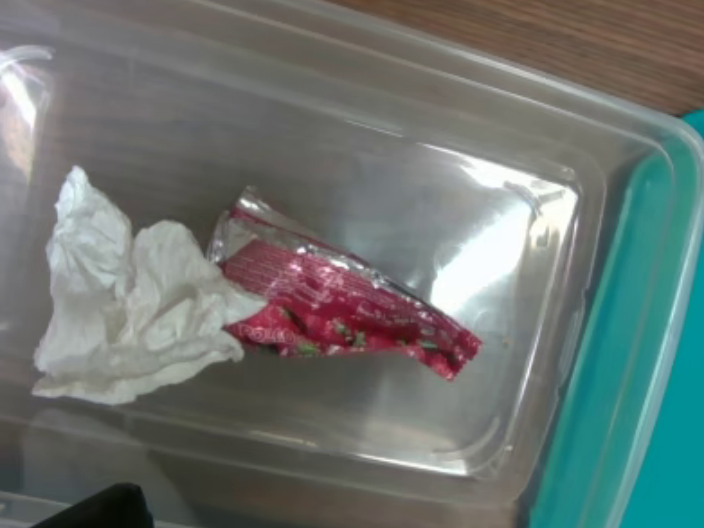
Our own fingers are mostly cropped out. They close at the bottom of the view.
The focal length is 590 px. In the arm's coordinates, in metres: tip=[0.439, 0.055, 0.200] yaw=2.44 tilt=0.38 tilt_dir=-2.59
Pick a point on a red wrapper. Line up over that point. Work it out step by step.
Red wrapper: at (341, 310)
Spot straight below the gripper: (381, 349)
Error right in the image ≈ -0.018 m
Error up in the image ≈ 0.018 m
Image right, in the arm's axes = (cos(yaw), sin(yaw)) = (cos(2.44), sin(2.44)) = (-0.764, 0.645)
Image up, in the arm's axes = (-sin(yaw), cos(yaw)) = (-0.645, -0.764)
Move = error right * image right + error up * image up = -0.018 * (-0.764, 0.645) + 0.018 * (-0.645, -0.764) = (0.002, -0.025) m
Goal = tip + move = (0.439, 0.055) + (0.002, -0.025) = (0.441, 0.030) m
Distance to move = sqrt(0.002^2 + (-0.025)^2) = 0.025 m
Lined up before moving (within 0.02 m)? 0.025 >= 0.02, so no
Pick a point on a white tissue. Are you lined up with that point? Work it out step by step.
White tissue: at (148, 301)
Spot straight below the gripper: (381, 349)
Error right in the image ≈ -0.096 m
Error up in the image ≈ 0.022 m
Image right, in the arm's axes = (cos(yaw), sin(yaw)) = (cos(2.44), sin(2.44)) = (-0.764, 0.645)
Image up, in the arm's axes = (-sin(yaw), cos(yaw)) = (-0.645, -0.764)
Move = error right * image right + error up * image up = -0.096 * (-0.764, 0.645) + 0.022 * (-0.645, -0.764) = (0.059, -0.079) m
Goal = tip + move = (0.439, 0.055) + (0.059, -0.079) = (0.498, -0.024) m
Distance to move = sqrt(0.059^2 + (-0.079)^2) = 0.099 m
Lined up (within 0.02 m)? 0.099 >= 0.02, so no
